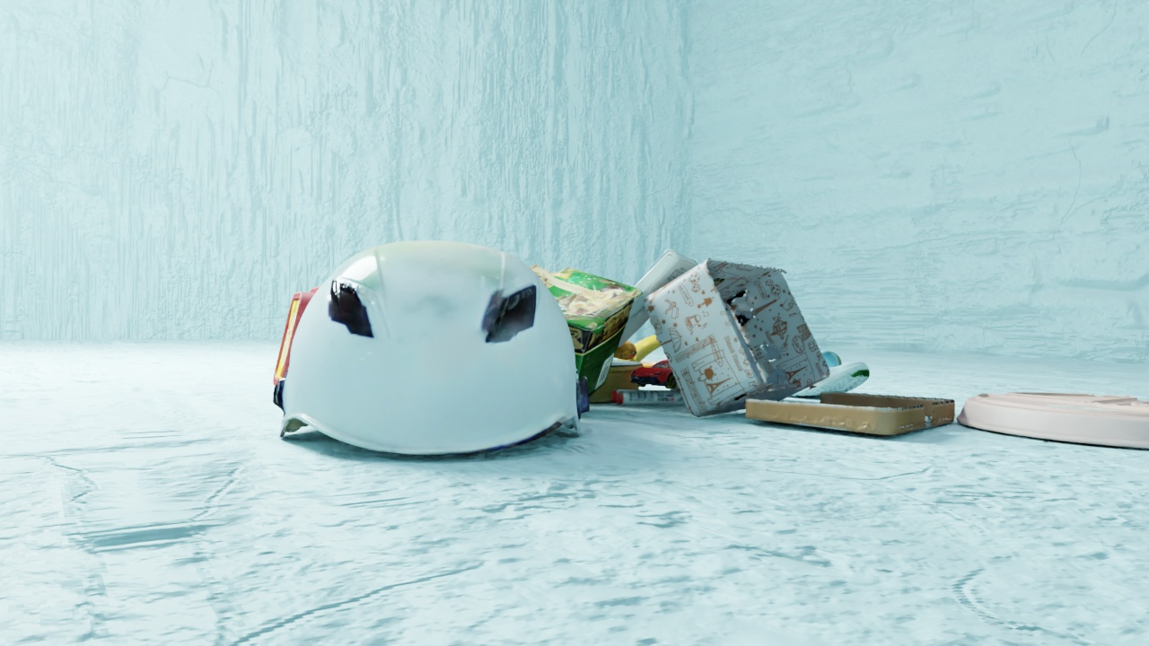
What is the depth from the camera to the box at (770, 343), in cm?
77.2
